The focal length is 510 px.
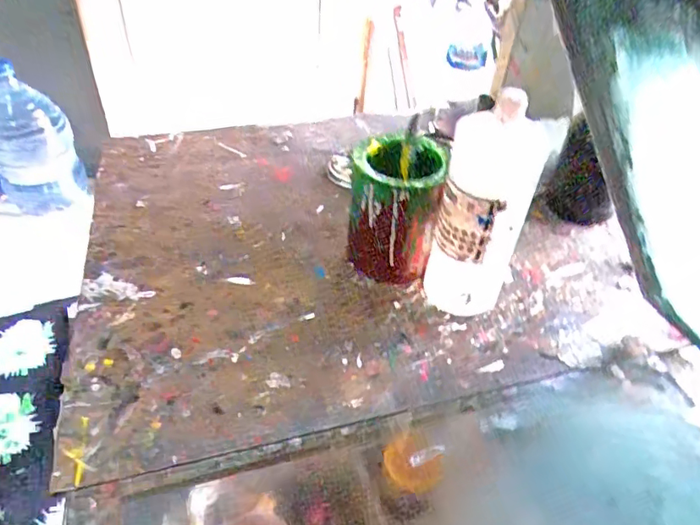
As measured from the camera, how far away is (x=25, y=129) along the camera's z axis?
1547 millimetres

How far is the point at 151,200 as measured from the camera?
27.55 inches

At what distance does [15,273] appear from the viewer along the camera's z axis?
1.747 m

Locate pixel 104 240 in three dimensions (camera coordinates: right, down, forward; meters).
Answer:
(-0.308, -0.027, 0.629)

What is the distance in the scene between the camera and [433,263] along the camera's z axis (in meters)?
0.569

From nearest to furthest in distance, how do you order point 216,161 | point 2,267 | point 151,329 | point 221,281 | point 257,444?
point 257,444 → point 151,329 → point 221,281 → point 216,161 → point 2,267

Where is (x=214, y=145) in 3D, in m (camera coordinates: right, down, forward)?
(-0.217, -0.188, 0.806)

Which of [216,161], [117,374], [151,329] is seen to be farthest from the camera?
[216,161]

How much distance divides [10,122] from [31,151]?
10.3 centimetres

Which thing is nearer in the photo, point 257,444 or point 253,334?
point 257,444

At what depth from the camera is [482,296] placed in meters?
0.555

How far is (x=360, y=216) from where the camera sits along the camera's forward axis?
1.882ft

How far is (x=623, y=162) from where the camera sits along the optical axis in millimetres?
374

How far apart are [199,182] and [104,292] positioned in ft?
0.831

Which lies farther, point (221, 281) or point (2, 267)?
point (2, 267)

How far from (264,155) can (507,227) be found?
485mm

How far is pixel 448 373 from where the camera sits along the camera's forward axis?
514mm

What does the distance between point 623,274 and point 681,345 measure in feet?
0.365

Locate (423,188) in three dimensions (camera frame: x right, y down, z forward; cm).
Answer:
(7.5, -7.5, 51.6)

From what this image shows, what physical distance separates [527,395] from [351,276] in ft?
0.755

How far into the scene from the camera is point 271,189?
0.780m

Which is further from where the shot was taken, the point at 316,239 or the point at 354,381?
the point at 316,239

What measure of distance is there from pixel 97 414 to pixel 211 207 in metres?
0.334
